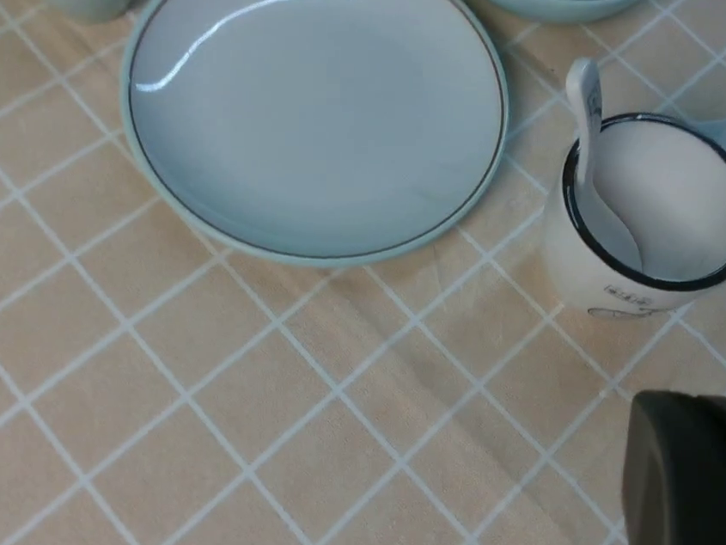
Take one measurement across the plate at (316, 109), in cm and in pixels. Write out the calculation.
Physical span ≈ 17.9 cm
Edge pixels: (121, 102), (507, 102)
Span in the image = 507 - 121 = 386 px
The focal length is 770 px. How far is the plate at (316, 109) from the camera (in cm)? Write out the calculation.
Distance from the camera = focal length · physical span / span in the image = 770 · 17.9 / 386 = 35.7 cm
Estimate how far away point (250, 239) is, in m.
0.33
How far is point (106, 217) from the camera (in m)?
0.34
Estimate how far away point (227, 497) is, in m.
0.30
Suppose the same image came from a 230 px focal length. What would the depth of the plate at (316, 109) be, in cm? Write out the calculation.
Distance from the camera = focal length · physical span / span in the image = 230 · 17.9 / 386 = 10.7 cm
